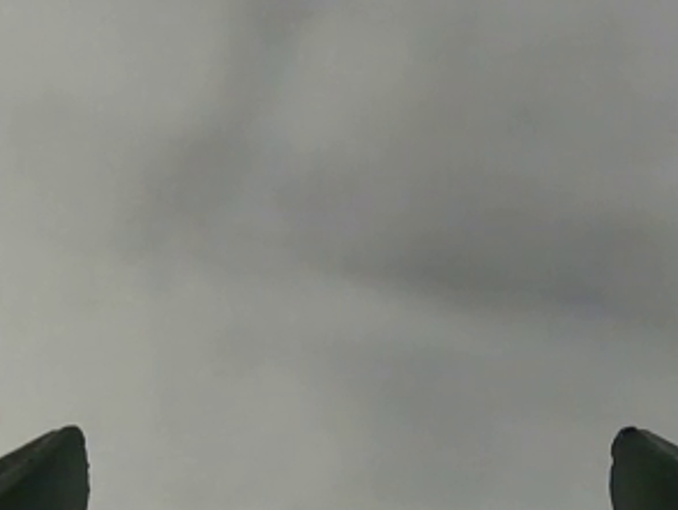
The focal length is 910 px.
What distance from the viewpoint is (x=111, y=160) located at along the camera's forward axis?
0.198m

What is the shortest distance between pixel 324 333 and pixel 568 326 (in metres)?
0.054

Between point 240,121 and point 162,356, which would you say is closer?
point 240,121

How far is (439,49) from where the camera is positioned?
17.5 cm

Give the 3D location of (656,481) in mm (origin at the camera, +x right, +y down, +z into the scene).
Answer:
(44, 31, 123)

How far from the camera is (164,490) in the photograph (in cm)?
23.2

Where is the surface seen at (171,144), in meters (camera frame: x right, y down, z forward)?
(-0.035, -0.023, 0.194)

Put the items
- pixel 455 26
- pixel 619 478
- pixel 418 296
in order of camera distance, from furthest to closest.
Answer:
pixel 418 296, pixel 455 26, pixel 619 478

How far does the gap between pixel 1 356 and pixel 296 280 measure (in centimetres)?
8.1

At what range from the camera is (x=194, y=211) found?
7.82 inches

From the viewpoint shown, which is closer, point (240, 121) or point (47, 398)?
point (240, 121)

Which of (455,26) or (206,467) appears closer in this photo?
(455,26)

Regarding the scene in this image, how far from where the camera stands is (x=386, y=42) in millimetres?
177

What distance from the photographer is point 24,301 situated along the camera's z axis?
0.217m

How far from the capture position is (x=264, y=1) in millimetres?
178

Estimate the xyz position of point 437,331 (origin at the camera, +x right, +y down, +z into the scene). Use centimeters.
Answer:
(2.1, 1.7, 19.8)

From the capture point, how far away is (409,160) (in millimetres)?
185

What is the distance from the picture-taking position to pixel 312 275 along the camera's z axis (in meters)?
0.199

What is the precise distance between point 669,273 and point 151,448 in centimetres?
13.1

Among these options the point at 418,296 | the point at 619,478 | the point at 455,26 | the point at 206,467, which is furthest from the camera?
the point at 206,467

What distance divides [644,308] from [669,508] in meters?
0.075

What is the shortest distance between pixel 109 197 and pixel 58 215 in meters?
0.014
